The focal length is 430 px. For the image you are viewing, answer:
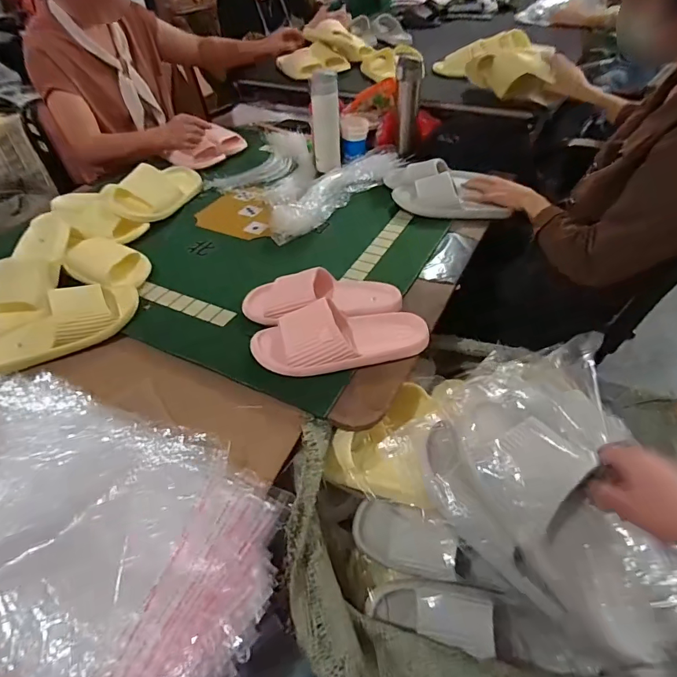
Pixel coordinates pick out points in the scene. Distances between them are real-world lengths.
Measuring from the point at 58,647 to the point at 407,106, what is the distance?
1.229 m

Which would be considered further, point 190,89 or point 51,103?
point 190,89

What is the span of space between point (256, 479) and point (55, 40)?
1254mm

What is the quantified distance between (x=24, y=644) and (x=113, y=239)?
70.4 centimetres

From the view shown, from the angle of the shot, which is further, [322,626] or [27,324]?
[27,324]

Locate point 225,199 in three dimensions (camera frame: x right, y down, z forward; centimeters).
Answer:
(-27.1, -33.2, 103.1)

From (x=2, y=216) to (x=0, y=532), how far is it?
2113 millimetres

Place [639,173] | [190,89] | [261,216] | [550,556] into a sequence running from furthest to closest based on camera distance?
1. [190,89]
2. [261,216]
3. [639,173]
4. [550,556]

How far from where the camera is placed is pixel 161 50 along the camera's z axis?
1371 mm

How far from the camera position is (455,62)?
1351 millimetres

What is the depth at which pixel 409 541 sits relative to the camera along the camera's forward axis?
0.504 m

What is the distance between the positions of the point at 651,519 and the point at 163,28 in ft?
5.533

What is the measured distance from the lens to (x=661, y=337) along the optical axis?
144.1 centimetres

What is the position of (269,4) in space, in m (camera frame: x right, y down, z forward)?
(-0.271, -1.319, 1.702)

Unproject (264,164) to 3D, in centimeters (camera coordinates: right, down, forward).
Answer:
(-19.9, -46.6, 115.2)

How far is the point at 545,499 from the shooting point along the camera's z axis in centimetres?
39.9

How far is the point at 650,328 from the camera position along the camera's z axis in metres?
1.461

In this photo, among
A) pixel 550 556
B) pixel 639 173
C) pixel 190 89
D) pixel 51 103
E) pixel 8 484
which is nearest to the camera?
pixel 550 556

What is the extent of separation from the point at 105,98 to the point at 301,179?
61.7 centimetres

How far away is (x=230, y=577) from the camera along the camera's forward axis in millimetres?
425

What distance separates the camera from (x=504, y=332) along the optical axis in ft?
3.335

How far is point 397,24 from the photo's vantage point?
5.535 ft

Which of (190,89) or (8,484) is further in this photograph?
(190,89)
